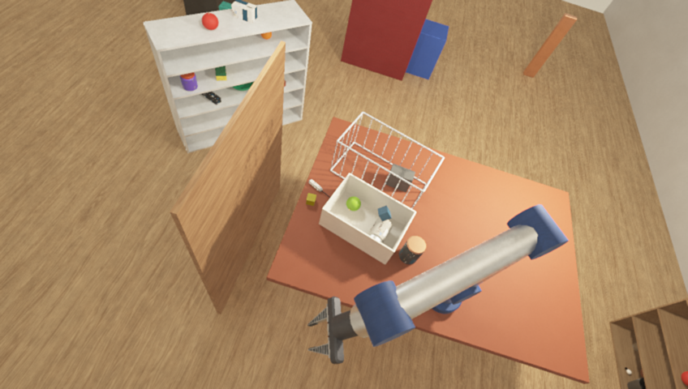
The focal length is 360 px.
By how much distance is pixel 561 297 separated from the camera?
55.98 inches

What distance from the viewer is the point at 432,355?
1977 millimetres

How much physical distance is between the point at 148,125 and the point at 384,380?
2.205m

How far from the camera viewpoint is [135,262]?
1.976 meters

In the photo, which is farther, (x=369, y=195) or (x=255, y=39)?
(x=255, y=39)

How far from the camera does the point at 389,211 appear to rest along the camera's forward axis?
1.376m

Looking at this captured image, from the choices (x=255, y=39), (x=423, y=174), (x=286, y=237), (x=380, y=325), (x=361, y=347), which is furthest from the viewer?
(x=255, y=39)

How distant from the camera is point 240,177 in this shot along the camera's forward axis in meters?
1.479

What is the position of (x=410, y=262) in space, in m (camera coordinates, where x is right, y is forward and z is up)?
(0.253, 1.367, -0.259)

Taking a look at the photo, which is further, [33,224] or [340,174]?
[33,224]

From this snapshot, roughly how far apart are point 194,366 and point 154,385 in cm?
18.0

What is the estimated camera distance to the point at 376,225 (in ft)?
4.529

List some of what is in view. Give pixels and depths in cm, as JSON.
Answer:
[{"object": "jar", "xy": [380, 230], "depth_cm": 136.3}, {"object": "block", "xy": [402, 173], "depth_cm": 150.9}, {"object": "can", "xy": [412, 250], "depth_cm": 129.9}]

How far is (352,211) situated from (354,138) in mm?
368

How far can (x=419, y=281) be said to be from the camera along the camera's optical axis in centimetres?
85.4

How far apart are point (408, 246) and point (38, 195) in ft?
7.048

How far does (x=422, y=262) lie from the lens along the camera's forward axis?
1401 mm

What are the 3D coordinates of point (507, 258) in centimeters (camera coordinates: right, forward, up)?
(41.0, 90.6, -16.2)
